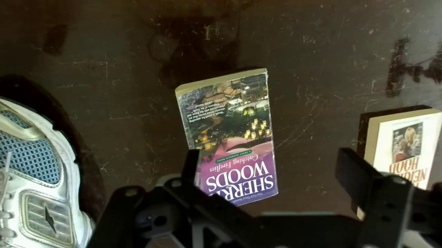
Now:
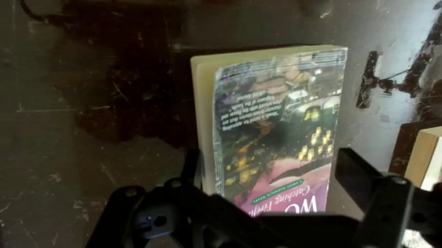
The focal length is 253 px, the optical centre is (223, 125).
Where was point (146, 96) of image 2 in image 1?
[165, 108]
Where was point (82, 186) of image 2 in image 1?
[138, 154]
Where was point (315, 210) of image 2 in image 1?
[266, 171]
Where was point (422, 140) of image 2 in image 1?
[372, 125]
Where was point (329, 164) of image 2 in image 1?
[271, 141]
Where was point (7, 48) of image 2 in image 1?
[104, 92]
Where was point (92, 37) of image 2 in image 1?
[138, 83]
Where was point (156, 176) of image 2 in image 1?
[175, 149]
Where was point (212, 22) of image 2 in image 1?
[194, 68]
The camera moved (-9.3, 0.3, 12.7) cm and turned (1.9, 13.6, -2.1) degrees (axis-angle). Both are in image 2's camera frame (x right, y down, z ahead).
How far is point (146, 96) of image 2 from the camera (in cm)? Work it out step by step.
Same point in image 1: (165, 108)
Lens distortion: small
Without the rotation = (165, 108) rotated by (-1.9, -13.6, 2.1) degrees = (98, 112)
Disparity in x = 98 - 146 = -48 px
Pixels from centre = 98 - 223 = -125 px
Depth = (focal length * move right - pixels from centre * move ahead) / disparity = (253 * (-9.3) - (-125) * 12.7) / (-48) = (-2352.9 - (-1587.5)) / (-48) = -765.4 / (-48) = 15.9 cm
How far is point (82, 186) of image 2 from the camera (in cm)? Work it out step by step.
Same point in image 1: (138, 154)
Lens distortion: small
Without the rotation = (138, 154) rotated by (-1.9, -13.6, 2.1) degrees = (62, 162)
Disparity in y = 162 - 186 = -24 px
Pixels from centre = 162 - 125 = 37 px
Depth = (focal length * move down - pixels from centre * move ahead) / disparity = (253 * 0.3 - 37 * 12.7) / (-24) = (75.9 - 469.9) / (-24) = -394 / (-24) = 16.4 cm
